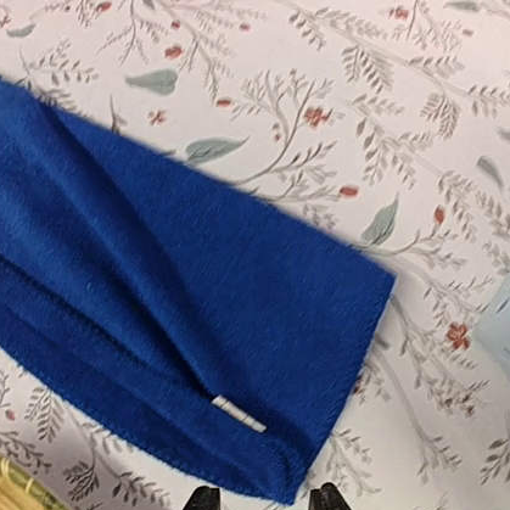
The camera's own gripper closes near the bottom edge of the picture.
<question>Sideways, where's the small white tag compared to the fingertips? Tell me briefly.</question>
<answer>From here, 1.8 cm left.</answer>
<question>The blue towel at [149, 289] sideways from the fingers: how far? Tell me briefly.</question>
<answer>5.3 cm left, approximately.</answer>
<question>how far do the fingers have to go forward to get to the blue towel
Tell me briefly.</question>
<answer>11.0 cm or so.</answer>
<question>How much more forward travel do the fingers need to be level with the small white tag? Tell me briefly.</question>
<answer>Around 7.9 cm to go.</answer>
